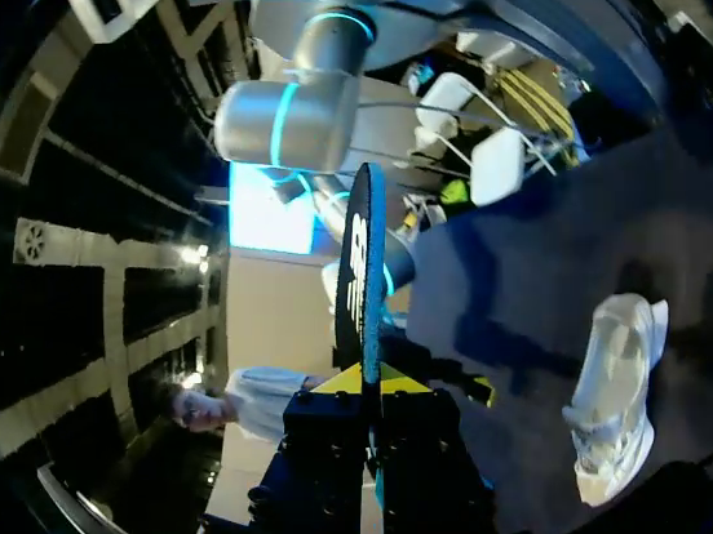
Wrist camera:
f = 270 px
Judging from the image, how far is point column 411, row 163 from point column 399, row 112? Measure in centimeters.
around 69.9 cm
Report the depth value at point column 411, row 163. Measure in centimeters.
around 194.0 cm
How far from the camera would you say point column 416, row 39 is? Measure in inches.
around 14.2 in
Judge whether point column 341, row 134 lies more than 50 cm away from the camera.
no
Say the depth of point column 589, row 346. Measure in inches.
around 8.7 in
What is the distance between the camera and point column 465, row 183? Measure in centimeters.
around 196.7 cm
